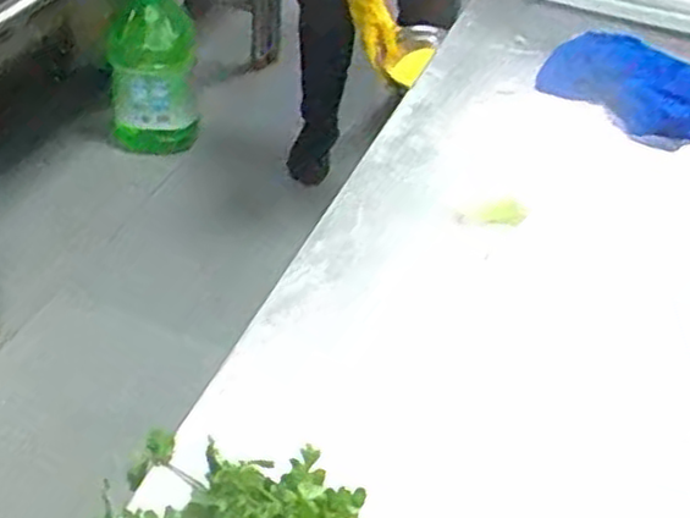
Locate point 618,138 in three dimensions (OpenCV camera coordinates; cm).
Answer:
(25.1, -11.0, 79.1)

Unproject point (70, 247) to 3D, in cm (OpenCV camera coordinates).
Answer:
(-71.0, -3.0, 224.1)

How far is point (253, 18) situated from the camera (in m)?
1.92

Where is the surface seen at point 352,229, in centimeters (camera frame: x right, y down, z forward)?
(0.6, -2.3, 66.3)

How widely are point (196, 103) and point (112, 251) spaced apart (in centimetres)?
47.1

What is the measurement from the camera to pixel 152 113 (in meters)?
1.91

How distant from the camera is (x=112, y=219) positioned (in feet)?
7.26

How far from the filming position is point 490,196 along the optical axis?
0.71 m

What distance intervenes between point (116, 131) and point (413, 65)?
822 mm

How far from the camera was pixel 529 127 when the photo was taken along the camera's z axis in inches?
30.01

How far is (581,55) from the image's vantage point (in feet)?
2.76

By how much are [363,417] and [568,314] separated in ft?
0.57

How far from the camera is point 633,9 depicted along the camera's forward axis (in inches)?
35.28

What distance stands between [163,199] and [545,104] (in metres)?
1.53

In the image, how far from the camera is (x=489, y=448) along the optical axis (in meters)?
0.64

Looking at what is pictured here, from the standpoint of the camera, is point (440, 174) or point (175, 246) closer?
point (440, 174)

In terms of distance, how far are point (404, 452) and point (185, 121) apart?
4.587 feet

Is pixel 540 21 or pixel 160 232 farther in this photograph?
pixel 160 232

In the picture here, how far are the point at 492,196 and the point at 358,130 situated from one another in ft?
3.75

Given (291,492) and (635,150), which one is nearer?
(291,492)

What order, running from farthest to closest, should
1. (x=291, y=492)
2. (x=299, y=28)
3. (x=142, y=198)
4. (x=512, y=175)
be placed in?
1. (x=142, y=198)
2. (x=299, y=28)
3. (x=512, y=175)
4. (x=291, y=492)

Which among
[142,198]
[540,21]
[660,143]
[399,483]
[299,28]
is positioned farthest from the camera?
[142,198]

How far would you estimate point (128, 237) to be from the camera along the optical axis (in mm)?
2212
